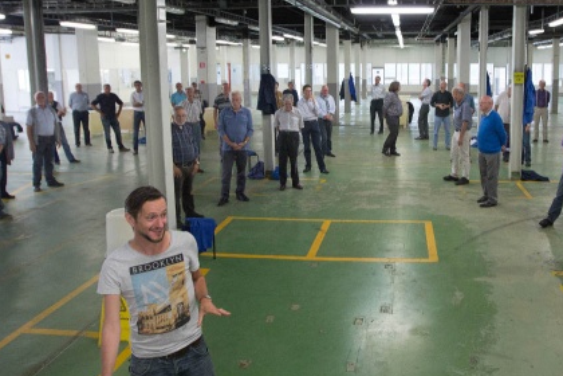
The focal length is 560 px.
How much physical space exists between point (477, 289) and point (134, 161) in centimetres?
1077

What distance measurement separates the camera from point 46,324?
18.6 feet

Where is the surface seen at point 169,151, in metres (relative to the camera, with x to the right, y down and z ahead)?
(-1.39, -0.48, 7.27)

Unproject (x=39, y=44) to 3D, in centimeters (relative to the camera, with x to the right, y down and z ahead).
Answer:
(-560, -336, 1366)

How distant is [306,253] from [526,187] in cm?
569

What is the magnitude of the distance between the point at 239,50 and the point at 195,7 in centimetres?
2981

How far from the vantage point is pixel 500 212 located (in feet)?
29.0

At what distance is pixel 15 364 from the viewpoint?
16.2 ft

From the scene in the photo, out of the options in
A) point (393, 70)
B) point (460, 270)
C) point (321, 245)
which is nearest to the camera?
point (460, 270)

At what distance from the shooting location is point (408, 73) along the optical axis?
151 ft

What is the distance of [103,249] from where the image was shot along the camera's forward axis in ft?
26.0

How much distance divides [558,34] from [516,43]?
1842 centimetres

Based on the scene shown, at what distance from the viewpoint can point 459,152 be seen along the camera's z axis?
11.1 m

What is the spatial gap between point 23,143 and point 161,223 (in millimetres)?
18302

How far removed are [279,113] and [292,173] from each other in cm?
125

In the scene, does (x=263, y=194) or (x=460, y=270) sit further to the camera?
(x=263, y=194)

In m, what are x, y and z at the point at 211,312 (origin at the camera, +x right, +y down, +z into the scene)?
(-0.36, 0.65, 3.08)

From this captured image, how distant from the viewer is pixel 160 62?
708cm

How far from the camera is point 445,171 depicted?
12.6 meters

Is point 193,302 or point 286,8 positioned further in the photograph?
point 286,8

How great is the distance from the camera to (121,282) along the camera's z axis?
9.28 feet

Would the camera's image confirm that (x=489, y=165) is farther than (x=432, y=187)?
No

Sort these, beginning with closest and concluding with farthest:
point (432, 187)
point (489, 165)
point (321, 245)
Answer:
1. point (321, 245)
2. point (489, 165)
3. point (432, 187)
